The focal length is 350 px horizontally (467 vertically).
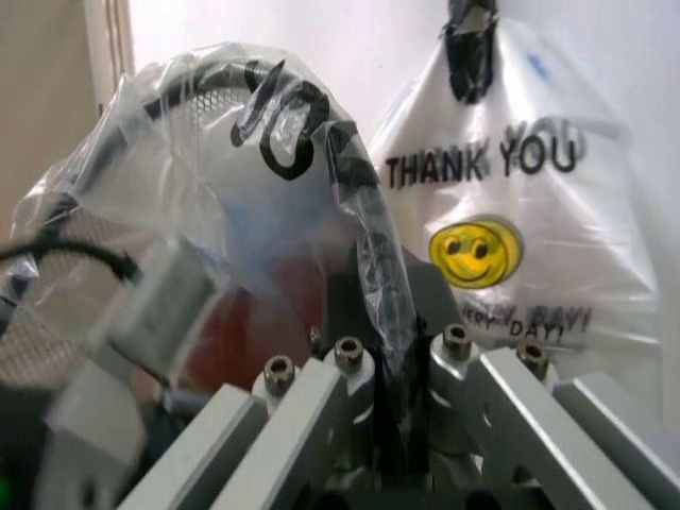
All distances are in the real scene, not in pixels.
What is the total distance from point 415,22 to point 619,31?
21.4cm

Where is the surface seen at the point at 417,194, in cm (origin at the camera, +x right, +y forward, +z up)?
(10.5, 45.5, 6.2)

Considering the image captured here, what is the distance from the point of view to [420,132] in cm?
43.4

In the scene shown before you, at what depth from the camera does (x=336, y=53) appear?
1.689 ft

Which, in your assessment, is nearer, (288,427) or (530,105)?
(288,427)

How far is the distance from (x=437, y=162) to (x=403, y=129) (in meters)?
0.056

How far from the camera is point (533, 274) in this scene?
1.170 ft

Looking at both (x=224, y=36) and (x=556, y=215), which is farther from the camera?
(x=224, y=36)

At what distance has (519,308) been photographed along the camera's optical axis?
1.215ft

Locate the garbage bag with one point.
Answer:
[159, 181]

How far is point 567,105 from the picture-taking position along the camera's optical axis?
0.348m

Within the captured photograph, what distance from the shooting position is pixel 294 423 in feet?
0.227

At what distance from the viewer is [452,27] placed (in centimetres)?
40.2

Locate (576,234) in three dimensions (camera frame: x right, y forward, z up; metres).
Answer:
(0.230, 0.329, 0.016)

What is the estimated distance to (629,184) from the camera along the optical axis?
338mm

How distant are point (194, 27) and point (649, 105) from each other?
735mm

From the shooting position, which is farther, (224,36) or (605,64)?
(224,36)

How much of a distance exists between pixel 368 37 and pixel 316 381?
0.479 metres
